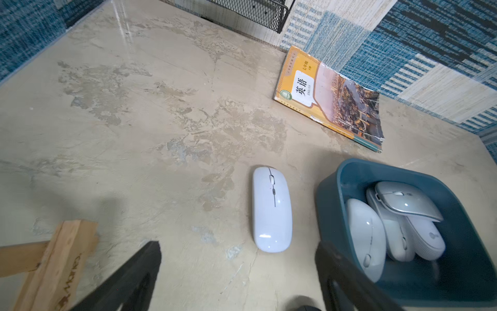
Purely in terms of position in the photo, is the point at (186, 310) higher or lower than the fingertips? lower
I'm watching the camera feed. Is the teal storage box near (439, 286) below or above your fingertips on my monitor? below
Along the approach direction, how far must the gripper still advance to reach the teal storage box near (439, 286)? approximately 9.1 cm
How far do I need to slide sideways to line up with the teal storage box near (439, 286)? 31.2 cm right
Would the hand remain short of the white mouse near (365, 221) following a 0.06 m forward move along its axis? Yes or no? yes
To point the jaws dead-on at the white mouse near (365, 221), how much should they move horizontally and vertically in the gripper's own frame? 18.3 cm right, 11.4 cm down
